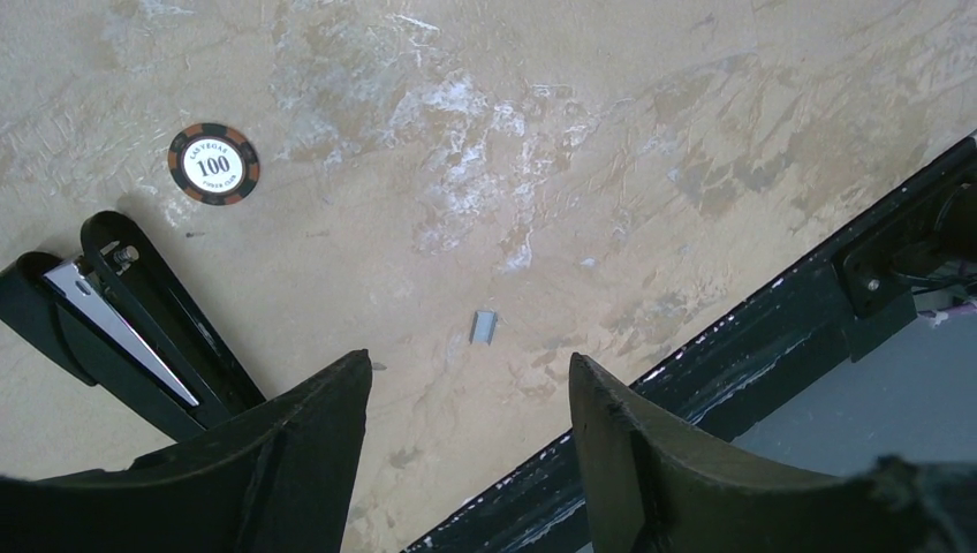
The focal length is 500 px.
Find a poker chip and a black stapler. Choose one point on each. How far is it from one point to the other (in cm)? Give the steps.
Poker chip: at (214, 169), depth ≈ 24.1 cm
Black stapler: at (99, 305), depth ≈ 23.2 cm
Offset in the image plane ≈ 8.3 cm
Depth offset = 24.1 - 23.2 = 0.9 cm
Total distance = √(offset in the image plane² + depth offset²) = √(8.3² + 0.9²) = 8.3 cm
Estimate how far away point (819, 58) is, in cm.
30.5
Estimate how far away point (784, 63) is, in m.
0.300
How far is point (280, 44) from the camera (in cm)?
23.0
